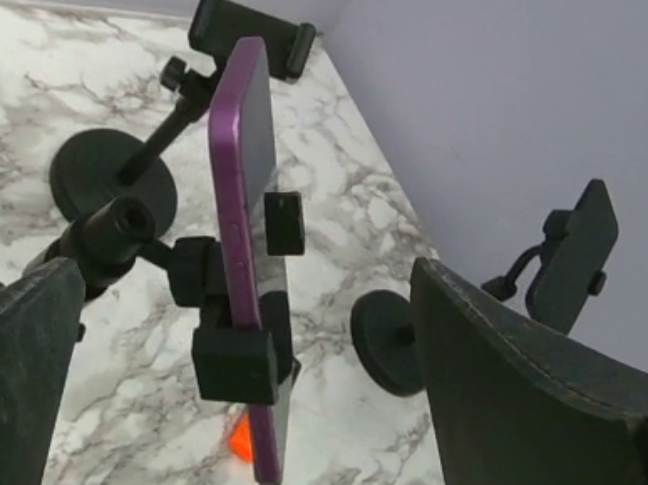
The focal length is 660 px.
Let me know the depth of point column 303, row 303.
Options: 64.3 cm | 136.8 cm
64.3 cm
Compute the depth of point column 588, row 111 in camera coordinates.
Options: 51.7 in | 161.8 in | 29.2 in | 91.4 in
29.2 in
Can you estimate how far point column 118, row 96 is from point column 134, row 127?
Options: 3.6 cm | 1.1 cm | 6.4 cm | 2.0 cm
3.6 cm
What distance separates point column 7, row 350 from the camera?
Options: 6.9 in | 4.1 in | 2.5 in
4.1 in
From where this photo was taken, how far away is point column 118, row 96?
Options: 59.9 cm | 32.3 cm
59.9 cm
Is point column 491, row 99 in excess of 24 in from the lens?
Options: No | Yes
Yes
